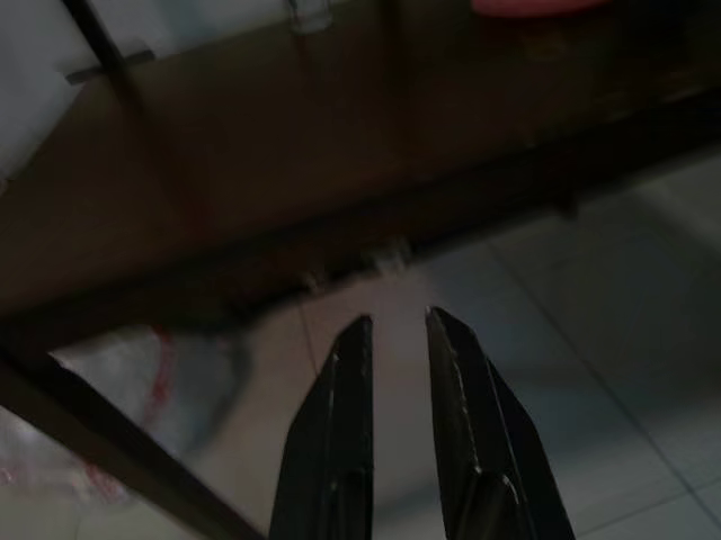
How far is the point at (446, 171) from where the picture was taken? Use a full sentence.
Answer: The point at (446, 171) has a depth from the camera of 31.7 centimeters.
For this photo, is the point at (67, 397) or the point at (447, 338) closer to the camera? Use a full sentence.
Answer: For the point at (67, 397) versus the point at (447, 338), closer to the camera is the point at (447, 338).
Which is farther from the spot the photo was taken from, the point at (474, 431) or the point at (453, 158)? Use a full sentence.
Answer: For the point at (474, 431) versus the point at (453, 158), the deeper object is the point at (453, 158).
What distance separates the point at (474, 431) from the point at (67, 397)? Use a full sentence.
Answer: The point at (67, 397) lies at a distance from the point at (474, 431) of about 41.1 centimeters.
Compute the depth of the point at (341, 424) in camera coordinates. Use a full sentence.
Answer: The image puts the point at (341, 424) at a depth of 7.4 centimeters.
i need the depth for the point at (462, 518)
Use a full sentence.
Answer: In camera coordinates, the point at (462, 518) has a depth of 7.1 centimeters.
